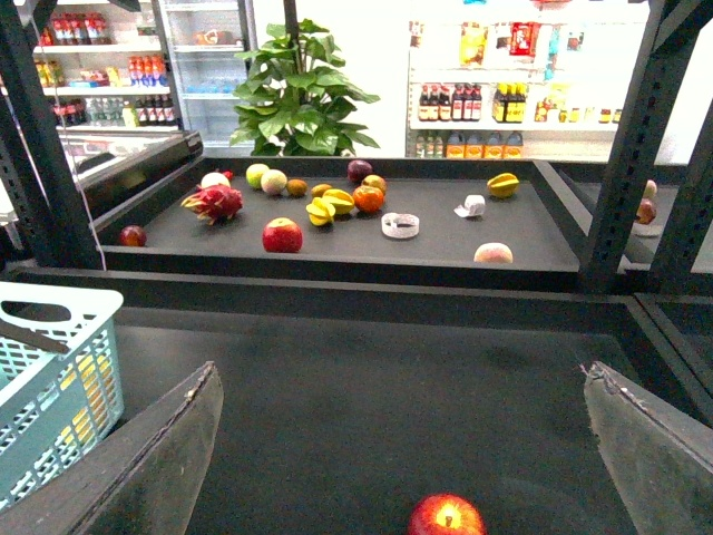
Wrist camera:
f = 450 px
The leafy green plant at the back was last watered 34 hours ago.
Operator: Which object has the greater depth, point <665, 338> or the apple at <446, 517>?
Robot: point <665, 338>
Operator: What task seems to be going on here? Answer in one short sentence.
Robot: A gripper seems to be handling fruit in a shop-like setting.
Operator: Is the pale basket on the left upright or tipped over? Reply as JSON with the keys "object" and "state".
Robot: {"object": "basket", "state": "upright"}
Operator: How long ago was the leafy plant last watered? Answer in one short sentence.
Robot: It was last watered 34 hours ago.
Operator: By what amount is point <197, 349> deeper than point <603, 426>, in metres? Digits only.
Robot: 0.686
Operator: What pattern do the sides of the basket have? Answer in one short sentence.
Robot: Its sides have rows of slotted openings.
